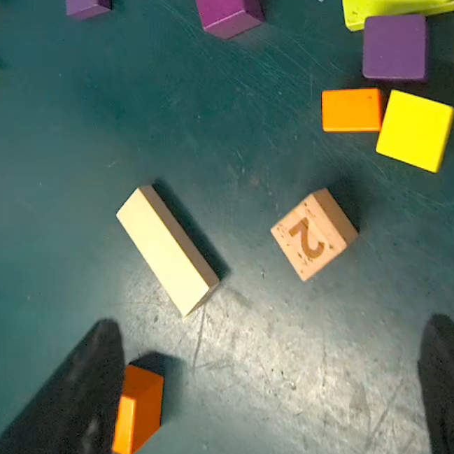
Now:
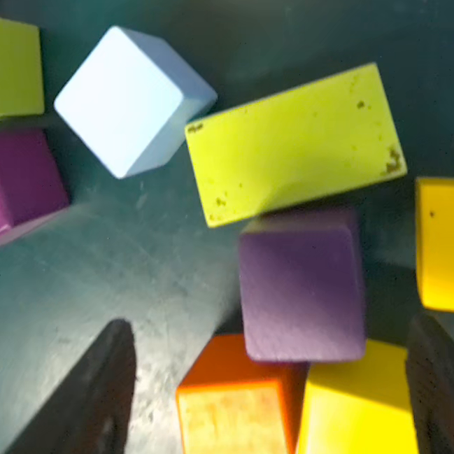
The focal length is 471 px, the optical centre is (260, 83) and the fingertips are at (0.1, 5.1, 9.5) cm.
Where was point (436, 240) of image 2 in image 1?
out of view
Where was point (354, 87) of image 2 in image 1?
out of view
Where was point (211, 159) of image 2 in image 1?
out of view
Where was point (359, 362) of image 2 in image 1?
[420, 82]
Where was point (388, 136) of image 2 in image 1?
out of view
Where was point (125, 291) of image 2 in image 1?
[291, 71]
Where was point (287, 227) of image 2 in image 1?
[391, 16]
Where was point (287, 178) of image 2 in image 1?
out of view
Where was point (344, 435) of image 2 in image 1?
[408, 113]
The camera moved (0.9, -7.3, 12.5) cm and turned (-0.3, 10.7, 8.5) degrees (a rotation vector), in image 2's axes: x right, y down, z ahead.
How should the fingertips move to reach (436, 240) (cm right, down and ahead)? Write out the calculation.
Match in image 1: out of view, so can't triangulate
Estimated depth ~ 12.3 cm
Right of the camera ~ 4.6 cm
Down from the camera ~ 3.9 cm
Offset = (right, down, depth) - fingertips = (4.6, 3.9, 12.3) - (0.1, 5.1, 9.5) = (4.5, -1.2, 2.8) cm
Would closing now pinch that exact spot? no
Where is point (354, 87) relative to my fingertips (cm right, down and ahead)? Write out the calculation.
Match in image 1: out of view, so can't triangulate
Estimated depth ~ 13.0 cm
Right of the camera = (x - centre x) * depth / focal length = (354 - 260) * 13.0 / 471 = 2.6 cm
Down from the camera = (y - centre y) * depth / focal length = (87 - 83) * 13.0 / 471 = 0.1 cm
Offset = (right, down, depth) - fingertips = (2.6, 0.1, 13.0) - (0.1, 5.1, 9.5) = (2.5, -5.0, 3.5) cm
Would closing now pinch that exact spot? no
